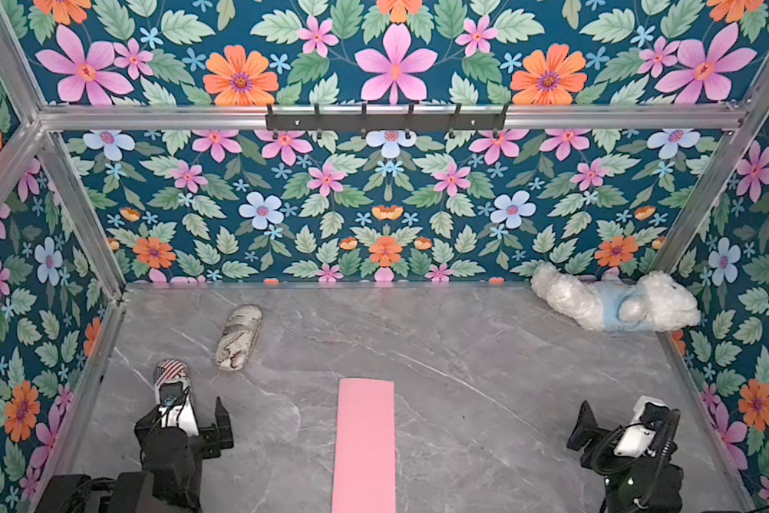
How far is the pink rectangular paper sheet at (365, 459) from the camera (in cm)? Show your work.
Edge pixels: (334, 459), (396, 459)
Real size ≈ 10.8 cm
Size in the image = 396 - 334 = 62 px
Focal length ≈ 560 px
Depth = focal length × real size / size in the image = 560 × 10.8 / 62 = 97.5 cm
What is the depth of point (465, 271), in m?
1.242
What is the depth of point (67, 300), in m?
1.093
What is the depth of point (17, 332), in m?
0.940
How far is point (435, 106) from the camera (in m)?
0.955
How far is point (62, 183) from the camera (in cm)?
103.5
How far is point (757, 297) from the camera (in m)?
0.955
